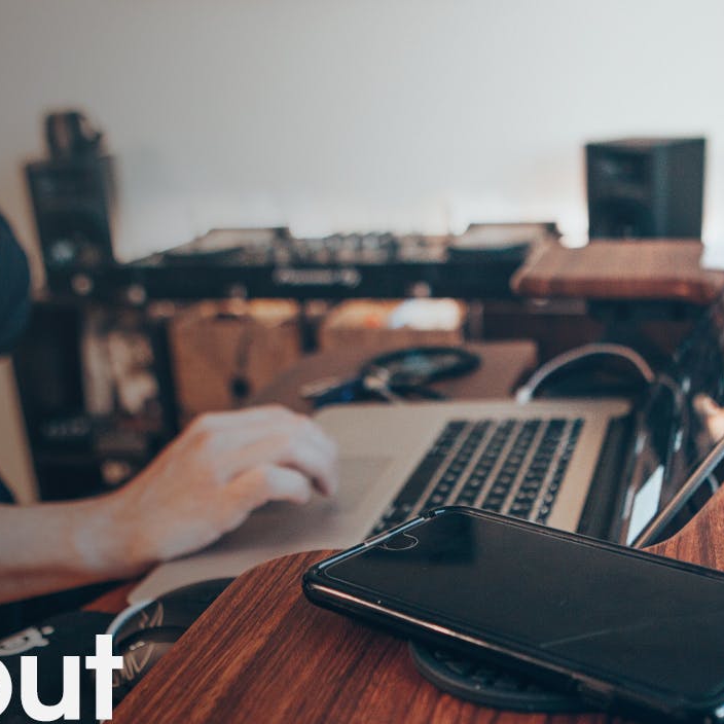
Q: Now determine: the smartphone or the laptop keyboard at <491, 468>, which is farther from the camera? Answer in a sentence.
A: Of the smartphone and the laptop keyboard at <491, 468>, the one with the larger depth is the laptop keyboard.
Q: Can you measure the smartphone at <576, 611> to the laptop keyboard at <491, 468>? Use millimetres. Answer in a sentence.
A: The smartphone at <576, 611> and the laptop keyboard at <491, 468> are 331 millimeters apart.
